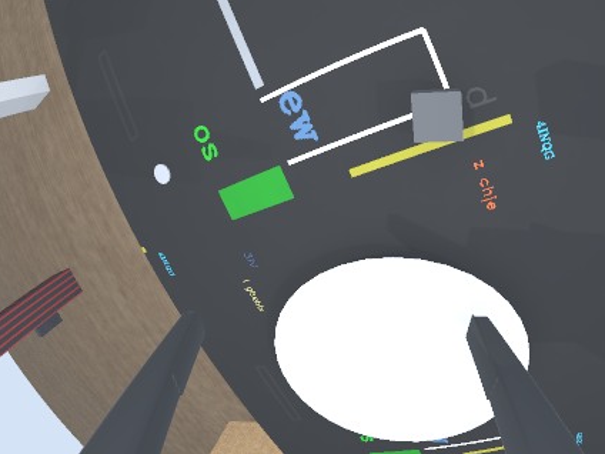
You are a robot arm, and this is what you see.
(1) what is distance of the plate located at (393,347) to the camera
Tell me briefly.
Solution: Maybe 32.2 cm.
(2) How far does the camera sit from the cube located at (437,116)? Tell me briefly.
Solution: Looks like 20.8 cm.
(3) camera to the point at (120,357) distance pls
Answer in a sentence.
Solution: The point at (120,357) sits about 202.8 cm away.
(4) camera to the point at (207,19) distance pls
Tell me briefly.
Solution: 25.8 cm from the camera.
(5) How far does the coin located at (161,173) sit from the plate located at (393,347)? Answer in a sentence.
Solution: The distance is about 26.4 cm.
